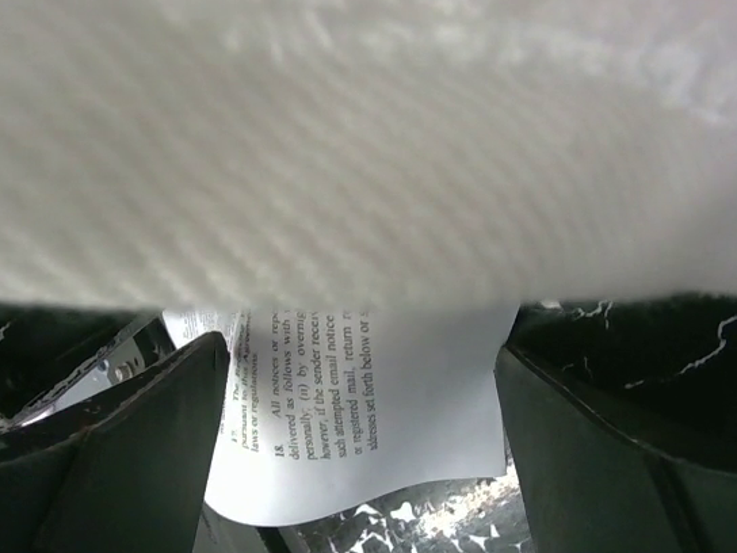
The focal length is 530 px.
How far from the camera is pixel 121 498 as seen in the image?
8.5 centimetres

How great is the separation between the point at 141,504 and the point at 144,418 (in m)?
0.01

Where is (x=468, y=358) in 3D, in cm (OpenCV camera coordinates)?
(2.9, 2.4, 15.4)

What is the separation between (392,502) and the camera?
0.670ft

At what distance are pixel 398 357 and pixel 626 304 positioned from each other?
0.199 ft

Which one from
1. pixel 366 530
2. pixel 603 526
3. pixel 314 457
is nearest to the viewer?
pixel 603 526

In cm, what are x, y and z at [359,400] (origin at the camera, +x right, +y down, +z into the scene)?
(-0.3, 3.6, 15.4)

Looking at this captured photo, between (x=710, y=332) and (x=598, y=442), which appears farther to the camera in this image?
(x=710, y=332)

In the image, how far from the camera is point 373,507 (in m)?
0.21

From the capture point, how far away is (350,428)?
0.509ft

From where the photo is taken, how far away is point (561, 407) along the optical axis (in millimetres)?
99

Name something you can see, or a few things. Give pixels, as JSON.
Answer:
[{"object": "hanging white cloth bag", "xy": [358, 118]}]

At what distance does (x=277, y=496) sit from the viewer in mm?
163

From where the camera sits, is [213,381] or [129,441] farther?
[213,381]

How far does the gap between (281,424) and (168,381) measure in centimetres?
5.6

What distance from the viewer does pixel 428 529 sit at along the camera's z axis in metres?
0.19

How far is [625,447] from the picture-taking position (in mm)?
76

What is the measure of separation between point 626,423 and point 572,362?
0.05 m
